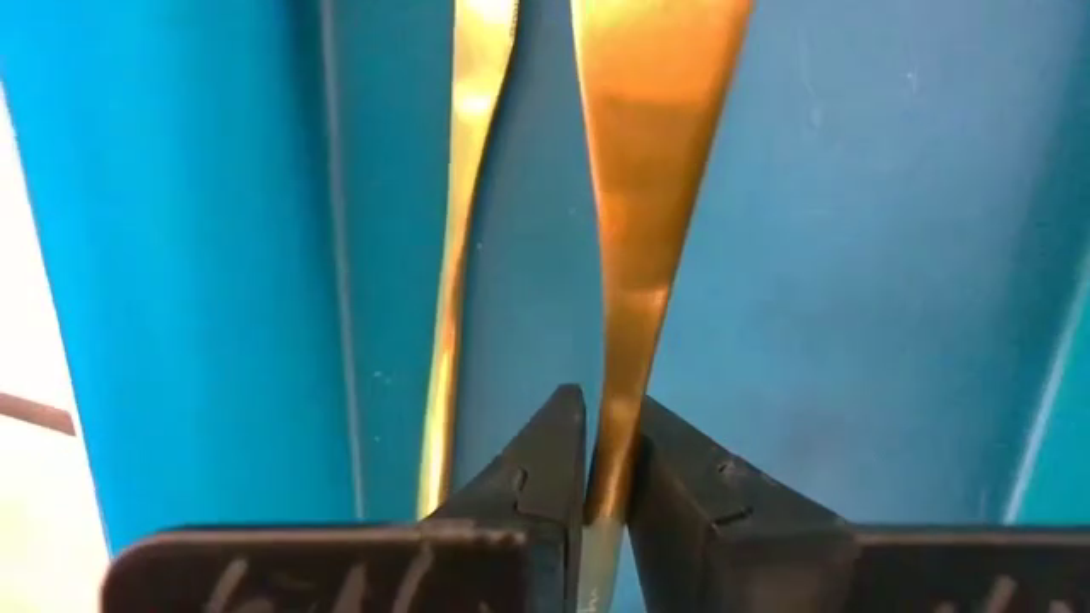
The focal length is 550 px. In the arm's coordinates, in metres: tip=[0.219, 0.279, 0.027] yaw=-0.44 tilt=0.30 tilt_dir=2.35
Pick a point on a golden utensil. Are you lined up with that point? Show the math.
Golden utensil: at (482, 77)
Spot straight below the gripper: (622, 364)
Gap right in the picture ≈ -0.032 m
Gap up in the picture ≈ 0.066 m
Picture right, in the arm's axes = (cos(yaw), sin(yaw)) = (cos(-0.44), sin(-0.44)) = (0.905, -0.426)
Picture up, in the arm's axes = (-sin(yaw), cos(yaw)) = (0.426, 0.905)
Move = gap right × picture right + gap up × picture up = -0.032 × (0.905, -0.426) + 0.066 × (0.426, 0.905) = (-0.001, 0.073) m
New position = tip + move = (0.219, 0.279) + (-0.001, 0.073) = (0.218, 0.352) m
Distance to move = √((-0.001)² + 0.073²) = 0.073 m
Lined up (within 0.02 m)? 0.073 ≥ 0.02, so no
